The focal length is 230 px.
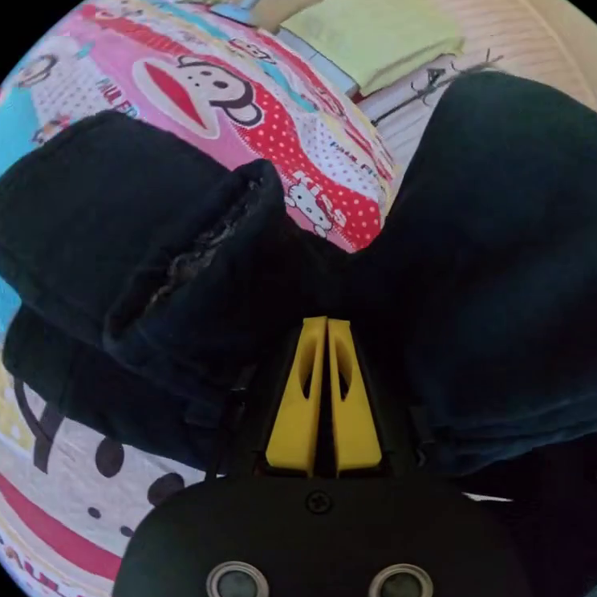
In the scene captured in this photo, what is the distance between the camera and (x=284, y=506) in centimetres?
3.9

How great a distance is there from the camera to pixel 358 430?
64mm

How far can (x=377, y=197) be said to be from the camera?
0.572 meters

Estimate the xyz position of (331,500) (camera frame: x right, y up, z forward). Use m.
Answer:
(0.006, -0.048, 0.040)

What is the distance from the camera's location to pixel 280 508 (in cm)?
3.9

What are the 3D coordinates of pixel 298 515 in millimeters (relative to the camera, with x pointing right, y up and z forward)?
(-2, -49, 37)

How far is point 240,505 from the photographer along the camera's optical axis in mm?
40

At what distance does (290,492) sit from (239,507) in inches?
0.54

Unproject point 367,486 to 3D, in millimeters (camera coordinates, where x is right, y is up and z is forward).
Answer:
(16, -46, 42)

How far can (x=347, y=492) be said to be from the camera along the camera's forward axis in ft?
0.135

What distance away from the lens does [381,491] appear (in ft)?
0.131

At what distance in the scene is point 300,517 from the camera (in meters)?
0.036

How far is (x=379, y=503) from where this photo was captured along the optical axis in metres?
0.037
